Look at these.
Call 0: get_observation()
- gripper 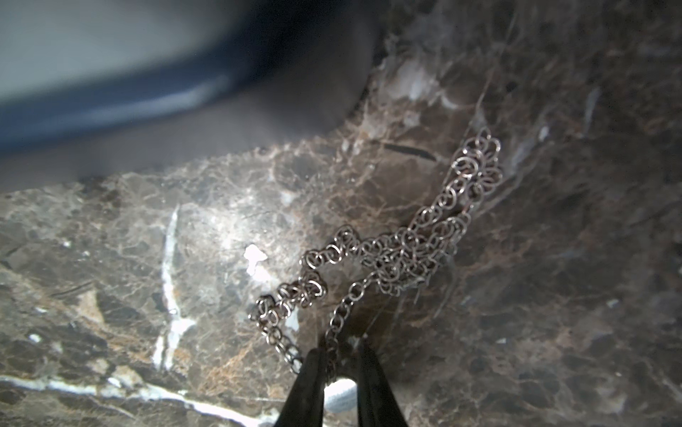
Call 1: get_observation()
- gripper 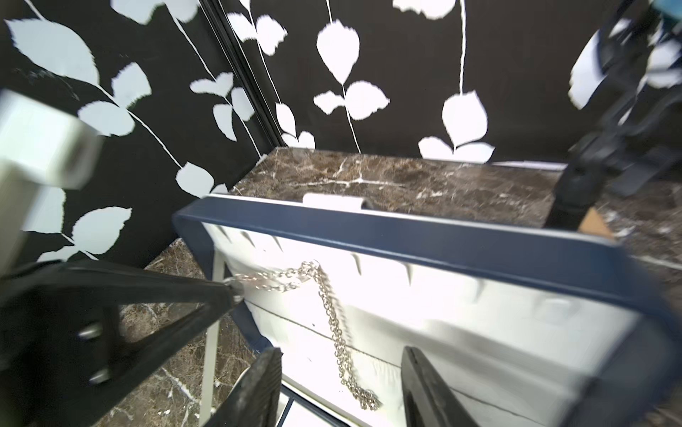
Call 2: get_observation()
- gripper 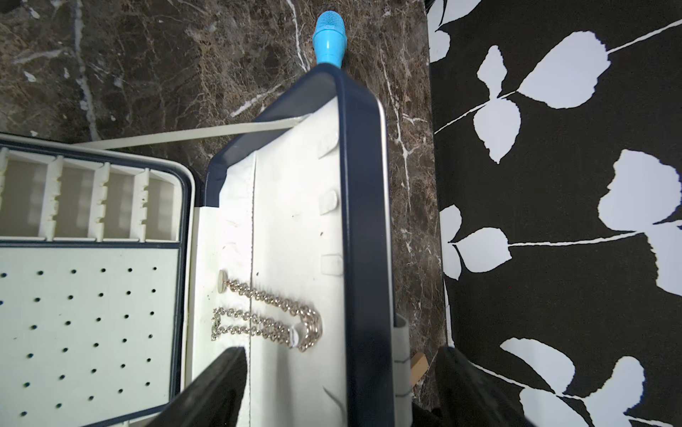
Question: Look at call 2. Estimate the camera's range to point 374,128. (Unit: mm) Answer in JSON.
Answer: {"estimate_mm": 101}

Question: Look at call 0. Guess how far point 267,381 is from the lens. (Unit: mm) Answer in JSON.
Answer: {"estimate_mm": 104}

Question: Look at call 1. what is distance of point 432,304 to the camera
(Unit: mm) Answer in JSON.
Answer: {"estimate_mm": 111}

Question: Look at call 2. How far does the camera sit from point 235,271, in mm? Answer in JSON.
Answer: {"estimate_mm": 174}

